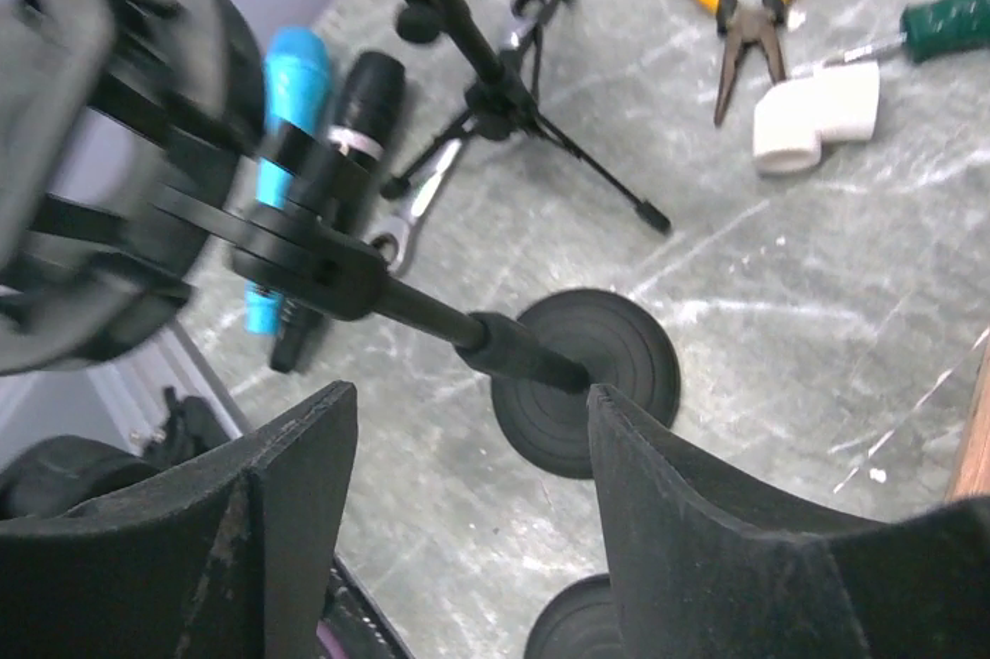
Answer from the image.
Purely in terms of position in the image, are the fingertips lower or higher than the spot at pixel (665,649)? Higher
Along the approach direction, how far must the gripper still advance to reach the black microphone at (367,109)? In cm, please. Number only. 30.3
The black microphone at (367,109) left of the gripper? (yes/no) Yes
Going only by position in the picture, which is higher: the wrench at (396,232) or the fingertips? The wrench at (396,232)
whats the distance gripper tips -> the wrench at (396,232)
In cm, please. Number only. 29.2
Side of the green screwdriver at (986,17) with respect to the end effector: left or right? right
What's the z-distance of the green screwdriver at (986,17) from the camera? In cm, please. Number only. 29.5
